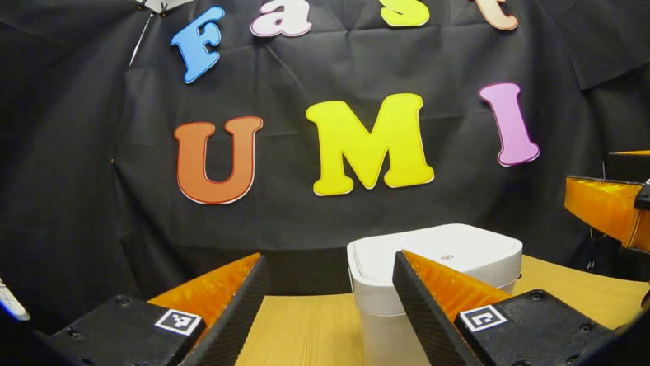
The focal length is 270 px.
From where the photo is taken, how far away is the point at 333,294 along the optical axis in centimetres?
64.8

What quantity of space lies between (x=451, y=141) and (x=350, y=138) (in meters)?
0.283

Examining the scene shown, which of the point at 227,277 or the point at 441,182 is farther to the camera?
the point at 441,182

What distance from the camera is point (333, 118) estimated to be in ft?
2.173

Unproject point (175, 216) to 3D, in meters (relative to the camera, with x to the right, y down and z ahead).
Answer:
(-0.428, 0.124, 0.672)

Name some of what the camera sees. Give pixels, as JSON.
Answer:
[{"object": "light wooden table", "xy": [305, 346]}, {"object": "white desktop bin", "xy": [441, 253]}]

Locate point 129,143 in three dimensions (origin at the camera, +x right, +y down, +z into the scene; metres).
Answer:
(-0.611, -0.110, 0.649)

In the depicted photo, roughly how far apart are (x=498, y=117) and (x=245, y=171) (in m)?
0.741

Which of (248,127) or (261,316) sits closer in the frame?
(261,316)

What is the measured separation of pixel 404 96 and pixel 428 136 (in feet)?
0.457

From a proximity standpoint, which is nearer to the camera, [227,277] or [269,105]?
[227,277]

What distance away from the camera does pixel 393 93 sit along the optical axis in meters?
0.659

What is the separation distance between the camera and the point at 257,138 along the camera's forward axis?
2.223 ft

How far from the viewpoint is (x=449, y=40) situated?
651 millimetres

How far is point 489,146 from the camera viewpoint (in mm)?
638

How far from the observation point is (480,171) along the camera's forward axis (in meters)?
0.643

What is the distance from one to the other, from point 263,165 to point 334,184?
0.192 m

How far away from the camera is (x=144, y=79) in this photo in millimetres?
677
